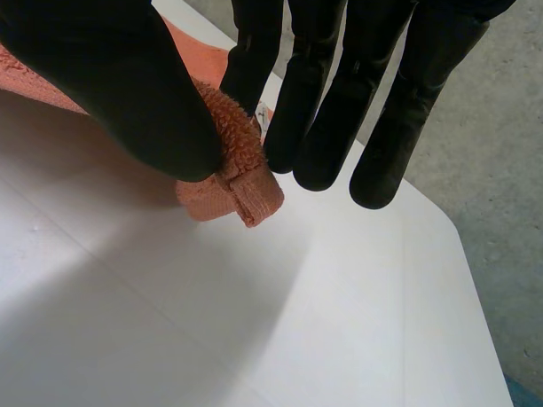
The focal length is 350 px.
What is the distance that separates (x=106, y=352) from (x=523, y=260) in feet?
2.39

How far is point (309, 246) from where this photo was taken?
0.29 meters

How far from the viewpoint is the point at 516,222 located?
62.1cm

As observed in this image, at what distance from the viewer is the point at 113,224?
18.7cm

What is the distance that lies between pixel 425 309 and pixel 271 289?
19.2 centimetres

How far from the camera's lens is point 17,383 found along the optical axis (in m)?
0.12

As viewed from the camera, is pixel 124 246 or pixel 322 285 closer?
pixel 124 246

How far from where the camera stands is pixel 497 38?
1.720 ft

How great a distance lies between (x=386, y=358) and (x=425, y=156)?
463 millimetres

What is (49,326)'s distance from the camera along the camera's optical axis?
0.446 ft

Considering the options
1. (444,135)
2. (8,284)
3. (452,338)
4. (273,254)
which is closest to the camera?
(8,284)

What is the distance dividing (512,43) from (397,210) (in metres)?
0.31

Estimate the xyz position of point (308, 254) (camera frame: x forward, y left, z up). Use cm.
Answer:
(27.9, -2.9, -4.1)

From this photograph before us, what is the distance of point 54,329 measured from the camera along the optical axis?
0.447ft

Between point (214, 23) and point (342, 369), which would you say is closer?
point (342, 369)

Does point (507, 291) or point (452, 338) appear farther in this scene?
point (507, 291)

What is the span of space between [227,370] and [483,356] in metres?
0.30

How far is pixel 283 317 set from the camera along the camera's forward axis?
21.7 cm

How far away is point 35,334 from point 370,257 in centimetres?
27.9

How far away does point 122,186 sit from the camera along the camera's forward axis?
0.694 feet

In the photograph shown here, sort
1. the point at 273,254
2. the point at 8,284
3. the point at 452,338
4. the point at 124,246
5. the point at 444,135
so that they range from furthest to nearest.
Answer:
the point at 444,135 → the point at 452,338 → the point at 273,254 → the point at 124,246 → the point at 8,284

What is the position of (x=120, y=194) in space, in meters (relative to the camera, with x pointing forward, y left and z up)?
(0.205, 0.090, 0.005)

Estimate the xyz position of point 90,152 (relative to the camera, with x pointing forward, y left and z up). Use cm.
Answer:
(21.6, 11.4, 3.2)
